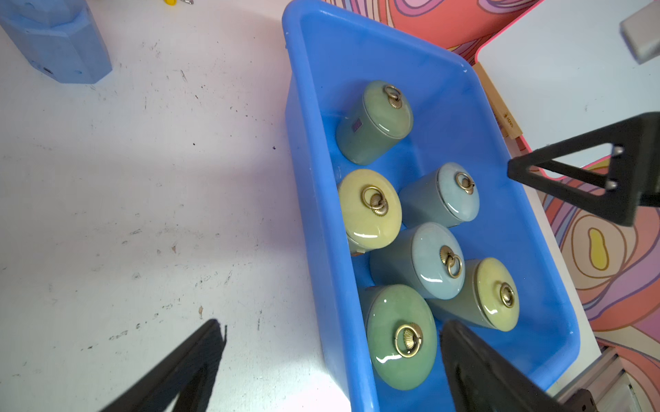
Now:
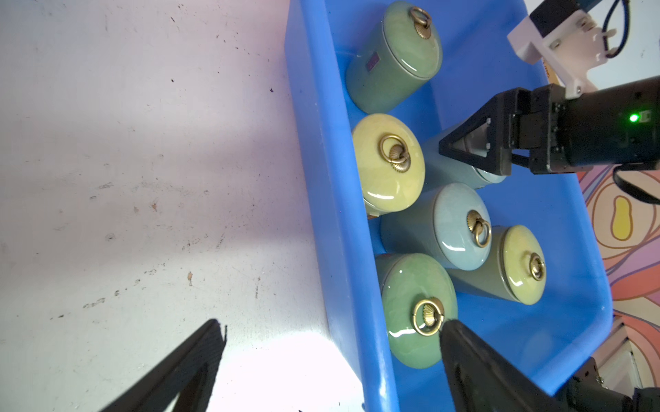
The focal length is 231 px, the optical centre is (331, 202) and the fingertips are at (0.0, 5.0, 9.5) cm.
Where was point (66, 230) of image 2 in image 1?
[101, 270]
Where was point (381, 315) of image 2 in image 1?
[363, 335]
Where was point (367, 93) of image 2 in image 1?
[354, 148]
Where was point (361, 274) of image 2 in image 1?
[346, 300]
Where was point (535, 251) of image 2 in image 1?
[506, 281]
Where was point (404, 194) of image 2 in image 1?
[384, 233]
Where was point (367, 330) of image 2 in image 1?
[352, 350]
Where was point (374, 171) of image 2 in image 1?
[358, 215]
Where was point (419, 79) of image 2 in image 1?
[394, 138]
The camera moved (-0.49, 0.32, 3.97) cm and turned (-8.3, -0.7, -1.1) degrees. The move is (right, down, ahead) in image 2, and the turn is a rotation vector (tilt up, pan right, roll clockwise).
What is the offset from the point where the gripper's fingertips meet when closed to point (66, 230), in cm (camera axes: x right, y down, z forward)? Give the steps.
Same point in image 1: (101, 270)
Lens distortion: small
With the camera's turn undone = (101, 270) rotated by (8.3, 0.7, 1.1) degrees = (112, 230)
Parallax in x = 112 - 66 = 46 px
Pixels from centre = 112 - 331 = -219 px
Depth = (focal length * move right - pixels from centre * move ahead) / parallax = (231 * (-0.49) - (-219) * 3.97) / 46 = (-113.19 - (-869.43)) / 46 = 756.24 / 46 = 16.4 cm
Right of the camera = (x - centre x) * depth / focal length = (66 - 331) * 16.4 / 231 = -18.8 cm
Down from the camera = (y - centre y) * depth / focal length = (230 - 202) * 16.4 / 231 = 2.0 cm
From the fingertips = (right, down, depth) - fingertips = (-18.8, 2.0, 16.4) - (0.0, 5.0, 9.5) = (-18.8, -3.0, 6.9) cm
Would the fingertips close on that exact spot? no
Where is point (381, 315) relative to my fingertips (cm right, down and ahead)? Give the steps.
Same point in image 1: (363, 335)
Lens distortion: small
With the camera's turn undone = (363, 335) rotated by (8.3, 0.7, 1.1) degrees = (362, 294)
Parallax in y = 294 - 315 = -21 px
Pixels from centre = 294 - 202 = 92 px
Depth = (focal length * move down - pixels from centre * move ahead) / parallax = (231 * 0.32 - 92 * 3.97) / (-21) = (73.92 - 365.24) / (-21) = -291.32 / (-21) = 13.9 cm
Right of the camera ~ 3.0 cm
Down from the camera ~ 6.4 cm
From the fingertips = (right, down, depth) - fingertips = (3.0, 6.4, 13.9) - (0.0, 5.0, 9.5) = (3.0, 1.4, 4.4) cm
Would the fingertips close on that exact spot? no
